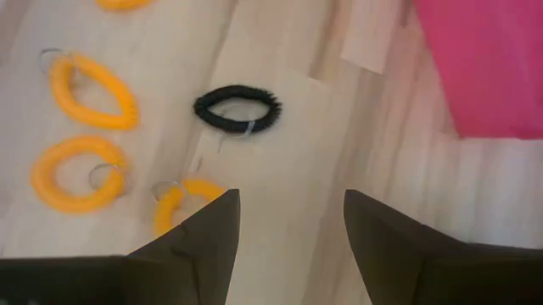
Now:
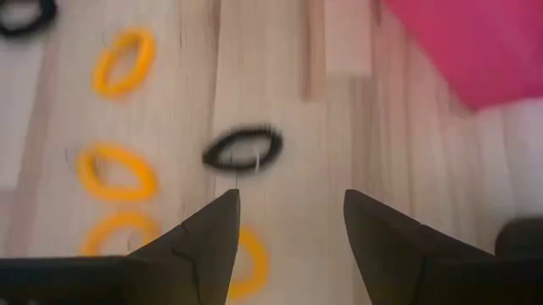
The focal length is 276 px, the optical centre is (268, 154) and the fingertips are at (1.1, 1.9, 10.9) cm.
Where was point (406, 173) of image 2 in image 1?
[388, 174]
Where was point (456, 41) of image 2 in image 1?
[471, 63]
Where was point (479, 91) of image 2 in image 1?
[475, 118]
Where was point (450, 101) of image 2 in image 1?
[446, 119]
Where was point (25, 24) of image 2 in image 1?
out of view
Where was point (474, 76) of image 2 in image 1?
[476, 102]
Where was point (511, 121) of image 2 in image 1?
[489, 156]
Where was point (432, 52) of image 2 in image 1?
[444, 67]
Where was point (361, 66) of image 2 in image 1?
[374, 62]
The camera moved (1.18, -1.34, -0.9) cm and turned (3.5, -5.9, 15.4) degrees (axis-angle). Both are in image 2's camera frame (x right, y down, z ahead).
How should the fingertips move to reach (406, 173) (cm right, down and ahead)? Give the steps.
Match in image 1: (388, 174)
Lens distortion: small
With the camera's turn undone = (388, 174) rotated by (-3.5, 5.9, -15.4) degrees = (427, 154)
Parallax in x = 427 - 406 = 21 px
Pixels from centre = 427 - 268 = 159 px
Depth = (focal length * move right - pixels from centre * move ahead) / parallax = (276 * 1.18 - 159 * (-0.9)) / 21 = (325.68 - (-143.1)) / 21 = 468.78 / 21 = 22.3 cm
Right of the camera = (x - centre x) * depth / focal length = (406 - 268) * 22.3 / 276 = 11.2 cm
Down from the camera = (y - centre y) * depth / focal length = (173 - 154) * 22.3 / 276 = 1.5 cm
Offset = (right, down, depth) - fingertips = (11.2, 1.5, 22.3) - (1.1, 1.9, 10.9) = (10.1, -0.4, 11.4) cm
Between the fingers? no
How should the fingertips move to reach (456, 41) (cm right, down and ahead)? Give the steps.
Match in image 1: (471, 63)
Lens distortion: small
With the camera's turn undone = (471, 63) rotated by (-3.5, 5.9, -15.4) degrees = (480, 18)
Parallax in x = 480 - 456 = 24 px
Pixels from centre = 480 - 268 = 212 px
Depth = (focal length * move right - pixels from centre * move ahead) / parallax = (276 * 1.18 - 212 * (-0.9)) / 24 = (325.68 - (-190.8)) / 24 = 516.48 / 24 = 21.5 cm
Right of the camera: about 14.8 cm
Down from the camera: about -8.9 cm
Offset = (right, down, depth) - fingertips = (14.8, -8.9, 21.5) - (1.1, 1.9, 10.9) = (13.7, -10.8, 10.6) cm
Between the fingers? no
